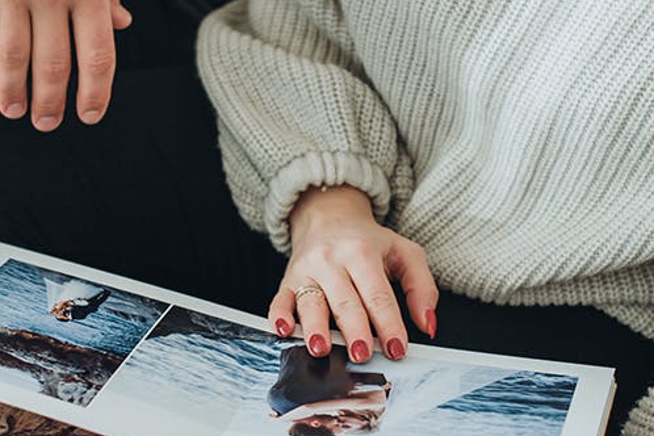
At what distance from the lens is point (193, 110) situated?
0.96 meters

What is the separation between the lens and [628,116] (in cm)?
81

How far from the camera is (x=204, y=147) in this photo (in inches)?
37.1

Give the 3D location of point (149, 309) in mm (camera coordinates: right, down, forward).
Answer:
(-112, 57, 806)

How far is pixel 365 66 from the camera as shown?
940 mm

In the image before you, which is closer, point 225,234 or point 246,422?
point 246,422

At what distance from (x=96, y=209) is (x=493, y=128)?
278 millimetres

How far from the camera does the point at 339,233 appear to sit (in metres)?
0.84

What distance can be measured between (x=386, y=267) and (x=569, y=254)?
12 cm

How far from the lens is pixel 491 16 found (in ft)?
2.84

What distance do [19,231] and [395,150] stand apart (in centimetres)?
27

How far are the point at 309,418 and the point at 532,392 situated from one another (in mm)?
130

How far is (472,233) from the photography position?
2.87 feet

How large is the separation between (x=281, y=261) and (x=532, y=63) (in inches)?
9.4

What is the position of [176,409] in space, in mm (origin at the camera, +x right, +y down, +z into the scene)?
(-85, 108, 721)

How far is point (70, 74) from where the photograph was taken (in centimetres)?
89

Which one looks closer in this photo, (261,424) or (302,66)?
(261,424)

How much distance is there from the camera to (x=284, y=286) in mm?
820

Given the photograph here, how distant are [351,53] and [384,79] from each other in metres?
0.05

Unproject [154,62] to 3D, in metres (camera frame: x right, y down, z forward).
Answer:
(-0.14, -0.13, 1.06)

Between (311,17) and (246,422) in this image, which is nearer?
(246,422)
